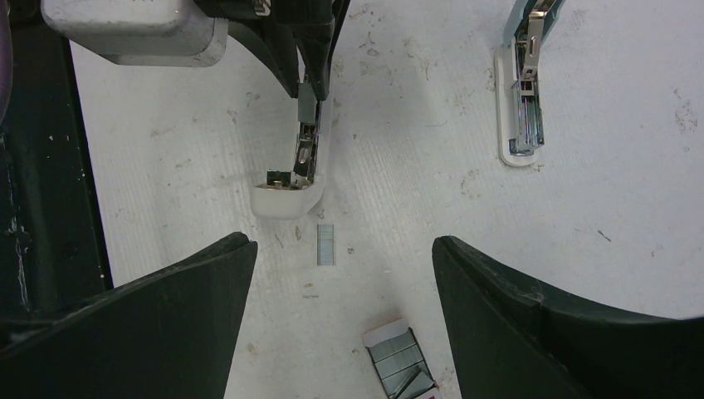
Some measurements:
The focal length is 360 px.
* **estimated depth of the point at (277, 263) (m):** 0.290
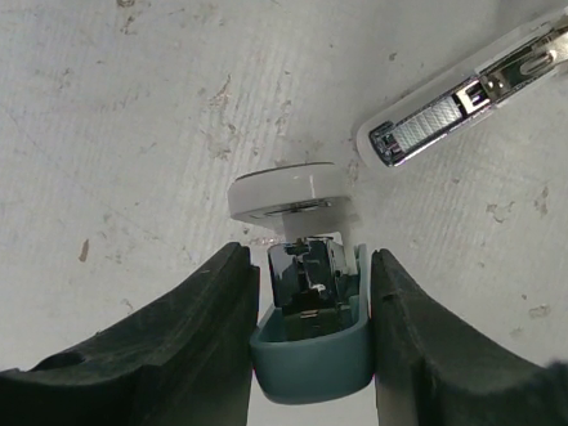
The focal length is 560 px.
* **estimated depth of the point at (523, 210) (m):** 0.276
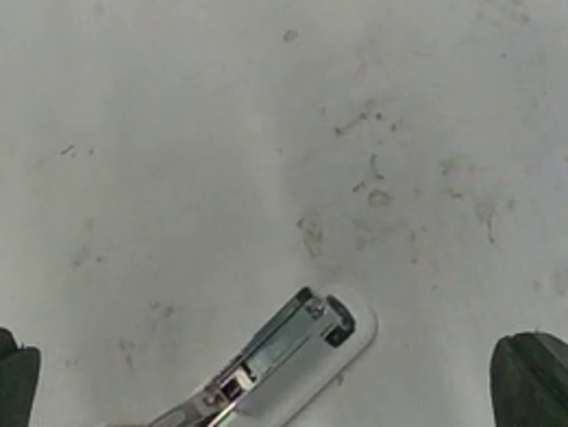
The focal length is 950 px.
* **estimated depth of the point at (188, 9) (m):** 0.486
